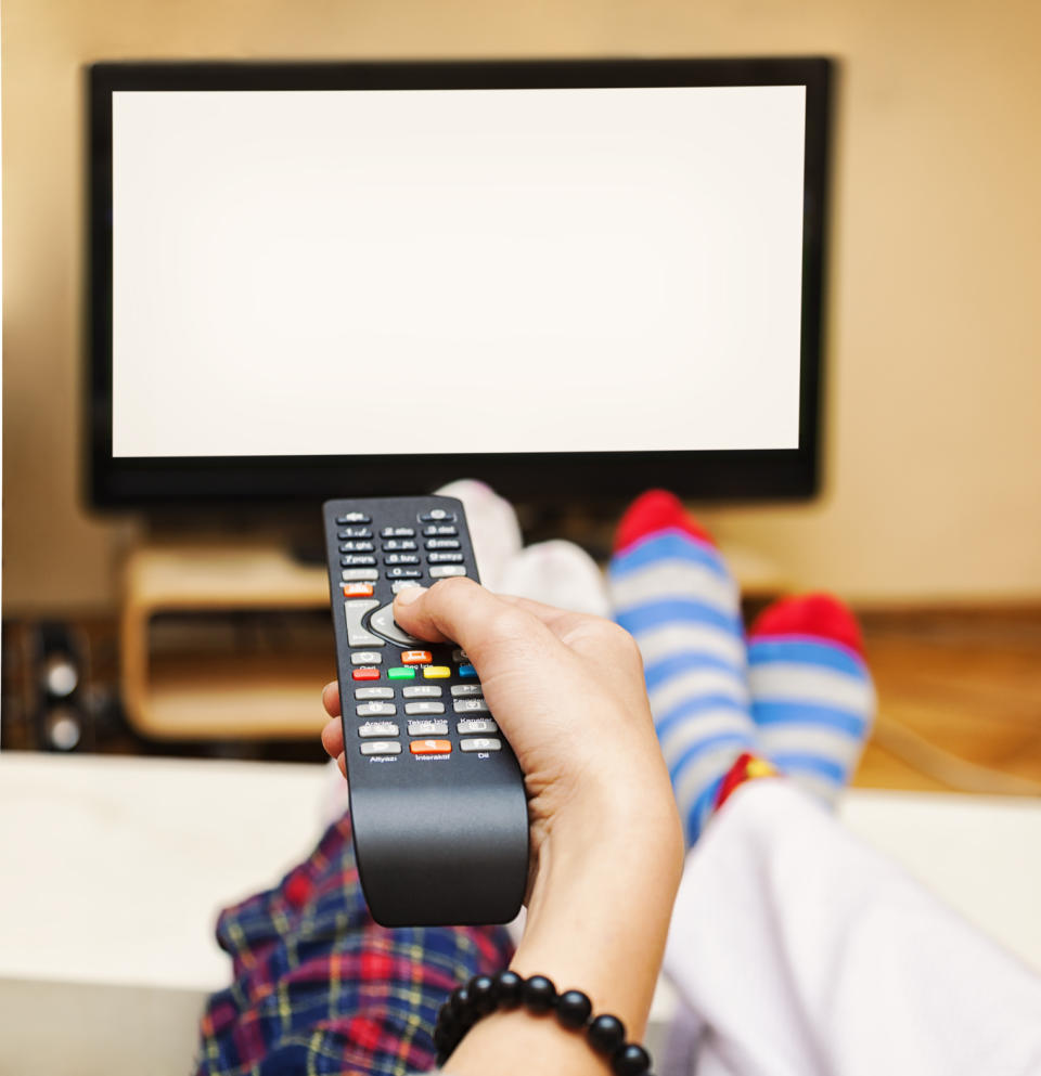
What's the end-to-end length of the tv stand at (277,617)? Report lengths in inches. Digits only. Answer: 36.1
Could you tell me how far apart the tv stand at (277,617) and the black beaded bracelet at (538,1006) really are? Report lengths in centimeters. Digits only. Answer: 212.3
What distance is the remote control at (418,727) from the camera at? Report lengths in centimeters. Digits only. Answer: 58.2
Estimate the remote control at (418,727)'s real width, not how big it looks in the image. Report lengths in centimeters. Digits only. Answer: 4.8
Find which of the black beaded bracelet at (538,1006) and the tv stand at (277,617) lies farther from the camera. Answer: tv stand
